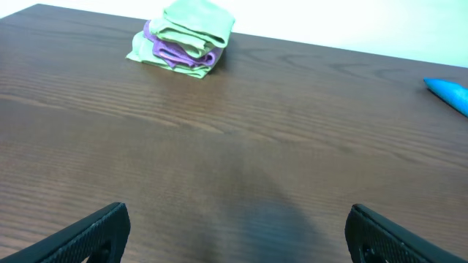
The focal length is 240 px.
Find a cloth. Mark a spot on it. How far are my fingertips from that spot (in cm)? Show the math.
Where the fingertips would meet: pixel (233, 215), depth: about 9.5 cm
Cloth: pixel (447, 90), depth: about 43.4 cm
Ahead = object depth - fingertip depth = 43.4 - 9.5 = 33.9 cm
Right of the fingertips: about 39.3 cm
Down from the fingertips: about -11.1 cm
Distance = sqrt(ahead^2 + right^2 + down^2) = sqrt(33.9^2 + 39.3^2 + (-11.1)^2) = 53.1 cm
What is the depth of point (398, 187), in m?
0.29
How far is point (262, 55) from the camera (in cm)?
50.5
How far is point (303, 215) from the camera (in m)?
0.25
